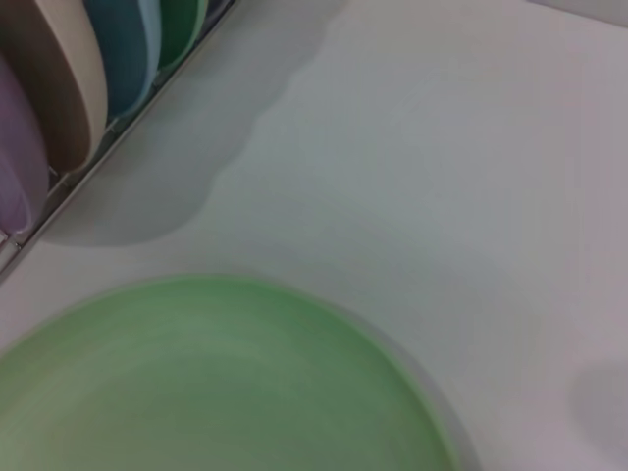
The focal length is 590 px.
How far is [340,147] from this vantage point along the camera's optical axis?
294 mm

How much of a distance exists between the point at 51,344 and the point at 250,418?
3.55 inches

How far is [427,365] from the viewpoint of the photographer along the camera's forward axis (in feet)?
0.755

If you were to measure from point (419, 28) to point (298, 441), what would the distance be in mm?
230

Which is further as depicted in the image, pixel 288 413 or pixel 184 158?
pixel 184 158

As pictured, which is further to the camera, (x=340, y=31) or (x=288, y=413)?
(x=340, y=31)

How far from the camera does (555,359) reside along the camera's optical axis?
0.226 metres

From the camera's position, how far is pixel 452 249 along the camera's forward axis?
0.256 m

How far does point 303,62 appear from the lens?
0.329 m

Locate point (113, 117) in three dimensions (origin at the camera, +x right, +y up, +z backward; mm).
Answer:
(-98, 56, -282)

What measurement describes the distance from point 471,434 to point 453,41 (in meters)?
0.208

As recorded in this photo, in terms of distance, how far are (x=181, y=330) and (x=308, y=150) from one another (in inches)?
4.29

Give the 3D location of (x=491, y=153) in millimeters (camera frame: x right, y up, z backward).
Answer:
(80, 39, -281)

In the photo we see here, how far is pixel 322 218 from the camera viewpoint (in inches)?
10.74

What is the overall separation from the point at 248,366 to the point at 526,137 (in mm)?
167

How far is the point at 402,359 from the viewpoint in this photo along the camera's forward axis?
232 millimetres

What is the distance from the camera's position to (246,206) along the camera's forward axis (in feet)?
0.924

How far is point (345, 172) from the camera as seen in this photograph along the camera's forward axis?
11.24 inches

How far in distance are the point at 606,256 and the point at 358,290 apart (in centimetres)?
10.2

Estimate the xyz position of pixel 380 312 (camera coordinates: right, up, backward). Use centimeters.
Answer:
(2.5, -3.1, -24.4)
